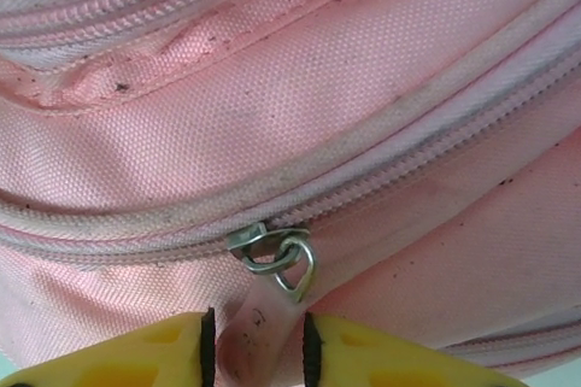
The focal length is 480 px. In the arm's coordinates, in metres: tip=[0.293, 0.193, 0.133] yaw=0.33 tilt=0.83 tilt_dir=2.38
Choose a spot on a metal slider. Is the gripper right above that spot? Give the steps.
Metal slider: at (274, 247)
Going straight down, the gripper lands at: (260, 335)
Offset right in the image ~ 0.009 m
Offset up in the image ~ 0.016 m
Image right, in the arm's axes = (cos(yaw), sin(yaw)) = (cos(0.33), sin(0.33)) = (0.946, 0.324)
Image up, in the arm's axes = (-sin(yaw), cos(yaw)) = (-0.324, 0.946)
Move = offset right * image right + offset up * image up = 0.009 * (0.946, 0.324) + 0.016 * (-0.324, 0.946) = (0.003, 0.018) m
Goal = tip + move = (0.293, 0.193) + (0.003, 0.018) = (0.296, 0.211) m
Length of the move = sqrt(0.003**2 + 0.018**2) = 0.018 m
Lined up (within 0.02 m)? 0.018 < 0.02, so yes
